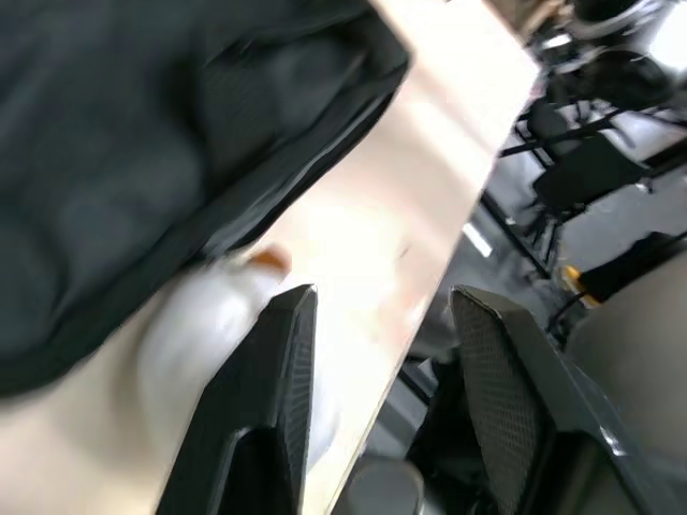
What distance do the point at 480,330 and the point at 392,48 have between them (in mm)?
254

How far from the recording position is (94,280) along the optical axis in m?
0.150

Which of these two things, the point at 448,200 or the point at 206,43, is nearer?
the point at 206,43

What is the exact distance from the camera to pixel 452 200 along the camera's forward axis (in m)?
0.328

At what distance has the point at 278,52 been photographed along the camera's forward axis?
20.8 cm

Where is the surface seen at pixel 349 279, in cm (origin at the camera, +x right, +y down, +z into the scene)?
(0.3, 1.3, 23.5)

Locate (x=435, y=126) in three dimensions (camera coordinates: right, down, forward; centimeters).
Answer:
(8.0, -11.6, 37.5)

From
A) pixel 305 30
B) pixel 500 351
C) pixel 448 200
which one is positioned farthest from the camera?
pixel 448 200

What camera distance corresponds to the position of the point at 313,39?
0.764ft

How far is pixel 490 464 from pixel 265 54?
194 mm

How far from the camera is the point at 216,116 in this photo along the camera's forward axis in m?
0.170

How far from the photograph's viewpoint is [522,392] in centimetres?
6.4

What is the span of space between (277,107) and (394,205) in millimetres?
118

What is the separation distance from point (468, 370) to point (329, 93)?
173 millimetres

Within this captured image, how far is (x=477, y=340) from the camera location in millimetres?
85

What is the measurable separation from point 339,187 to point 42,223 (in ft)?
0.518

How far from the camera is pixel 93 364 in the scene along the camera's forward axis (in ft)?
0.472

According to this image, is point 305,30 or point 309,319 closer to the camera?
point 309,319

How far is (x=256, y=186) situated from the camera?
17.2cm

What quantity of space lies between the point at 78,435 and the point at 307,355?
101 mm

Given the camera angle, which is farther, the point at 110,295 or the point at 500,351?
the point at 110,295

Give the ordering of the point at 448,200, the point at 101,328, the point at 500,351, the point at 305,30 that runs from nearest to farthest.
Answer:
1. the point at 500,351
2. the point at 101,328
3. the point at 305,30
4. the point at 448,200

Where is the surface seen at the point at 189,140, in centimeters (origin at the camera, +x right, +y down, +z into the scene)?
(-6.2, -4.6, 16.8)
